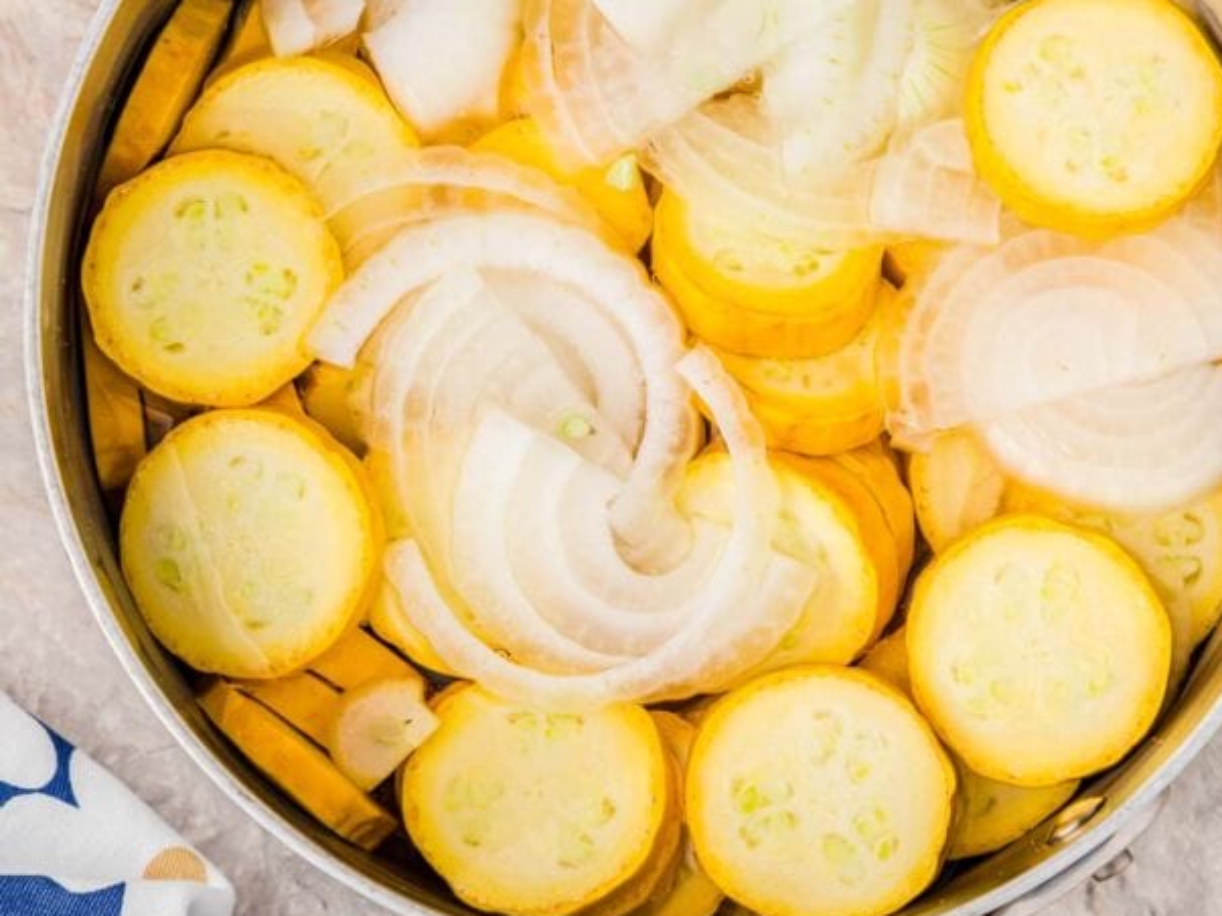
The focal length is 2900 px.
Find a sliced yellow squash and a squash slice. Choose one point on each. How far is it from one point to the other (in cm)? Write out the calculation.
Sliced yellow squash: pixel (536, 803), depth ≈ 49.8 cm
Squash slice: pixel (817, 797), depth ≈ 49.3 cm
Difference in the image plane ≈ 4.8 cm
Depth difference = 49.8 − 49.3 = 0.5 cm
Total distance = √(difference in the image plane² + depth difference²) = √(4.8² + 0.5²) = 4.8 cm
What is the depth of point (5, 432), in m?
0.53
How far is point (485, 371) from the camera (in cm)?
50.3
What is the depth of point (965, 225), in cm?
50.0
